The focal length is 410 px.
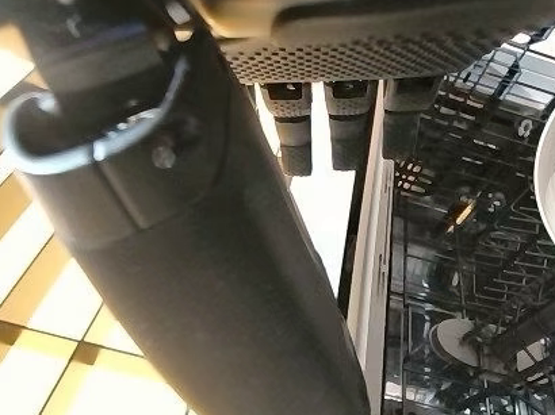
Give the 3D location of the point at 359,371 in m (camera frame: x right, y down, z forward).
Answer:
(0.018, 0.036, 0.086)

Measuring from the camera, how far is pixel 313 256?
0.222 ft

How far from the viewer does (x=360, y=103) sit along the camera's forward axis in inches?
5.73

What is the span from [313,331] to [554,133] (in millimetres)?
311

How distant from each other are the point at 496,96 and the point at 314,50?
0.494 m

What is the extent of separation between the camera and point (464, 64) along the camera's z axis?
0.073m

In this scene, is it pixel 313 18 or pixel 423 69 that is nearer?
pixel 313 18

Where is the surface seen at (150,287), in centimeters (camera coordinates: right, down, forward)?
(-1.7, 1.1, 5.7)

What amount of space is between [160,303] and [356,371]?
0.047 metres

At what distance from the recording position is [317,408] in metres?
0.074

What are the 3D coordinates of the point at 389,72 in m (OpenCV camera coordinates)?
(0.021, -0.026, 0.078)

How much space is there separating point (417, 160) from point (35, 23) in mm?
529

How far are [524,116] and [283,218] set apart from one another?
0.532 meters

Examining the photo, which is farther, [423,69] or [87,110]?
[423,69]

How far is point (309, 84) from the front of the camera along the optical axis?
136 mm

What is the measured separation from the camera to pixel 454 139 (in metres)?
0.512

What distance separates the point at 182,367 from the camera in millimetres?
63

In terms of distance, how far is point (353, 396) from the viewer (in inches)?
3.16

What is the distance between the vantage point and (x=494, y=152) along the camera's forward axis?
51.3 centimetres

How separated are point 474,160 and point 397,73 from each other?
50.2 centimetres
